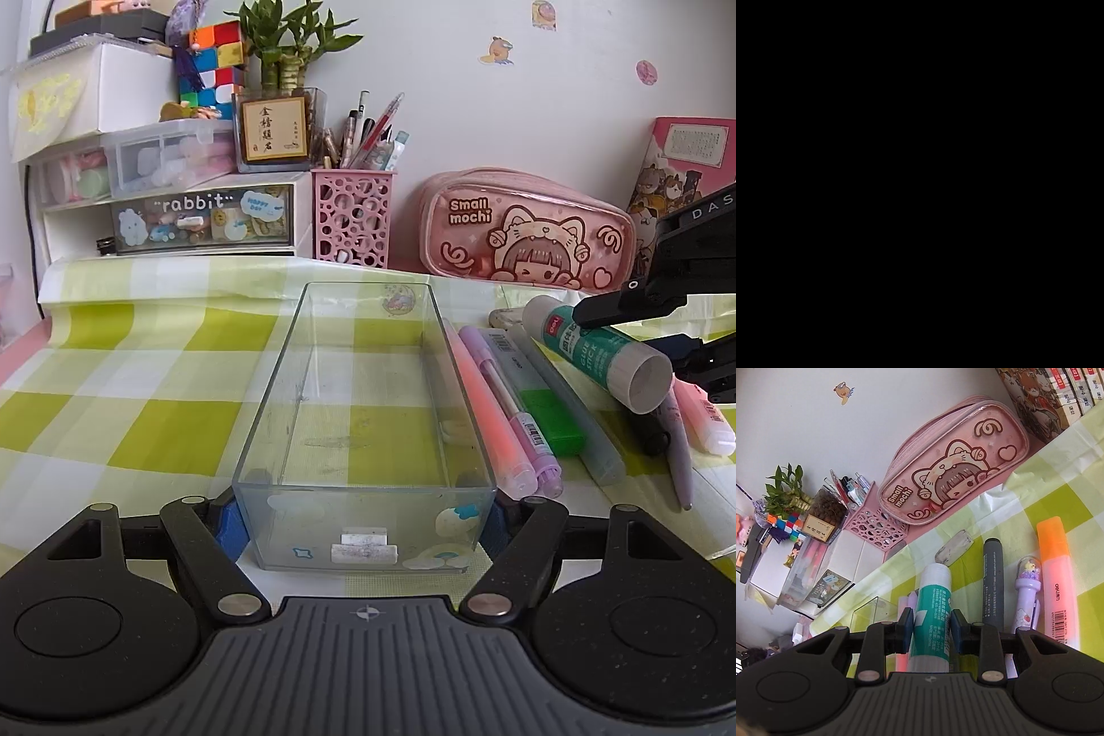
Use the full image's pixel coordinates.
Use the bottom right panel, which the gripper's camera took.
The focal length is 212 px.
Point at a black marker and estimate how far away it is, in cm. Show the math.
Pixel: (992, 583)
Edge pixels: (983, 584), (1004, 584)
Size in pixels = 1004 - 983 = 21 px
Real size ~ 1.7 cm
Depth = focal length * real size / size in pixels = 212 * 1.7 / 21 = 17.2 cm
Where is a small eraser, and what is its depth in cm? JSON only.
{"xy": [954, 548], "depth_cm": 23.6}
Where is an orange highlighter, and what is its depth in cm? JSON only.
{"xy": [1059, 577], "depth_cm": 12.5}
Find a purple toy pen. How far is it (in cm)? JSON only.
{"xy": [1028, 592], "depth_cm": 13.9}
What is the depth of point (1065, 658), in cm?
5.7
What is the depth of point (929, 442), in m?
0.22
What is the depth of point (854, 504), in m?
0.31
